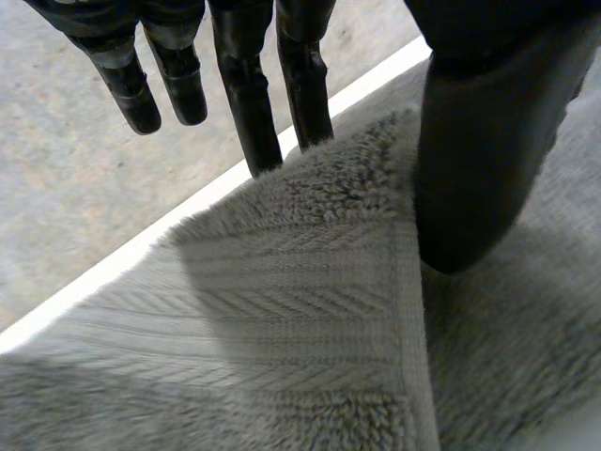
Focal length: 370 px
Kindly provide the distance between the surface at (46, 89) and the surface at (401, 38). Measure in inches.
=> 22.5 inches
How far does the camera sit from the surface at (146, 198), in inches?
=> 22.7 inches
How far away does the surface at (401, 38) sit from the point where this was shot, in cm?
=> 65.9 centimetres
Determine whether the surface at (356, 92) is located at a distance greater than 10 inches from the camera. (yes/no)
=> yes
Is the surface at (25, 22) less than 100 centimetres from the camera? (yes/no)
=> yes
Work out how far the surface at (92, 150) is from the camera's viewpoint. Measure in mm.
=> 537 millimetres
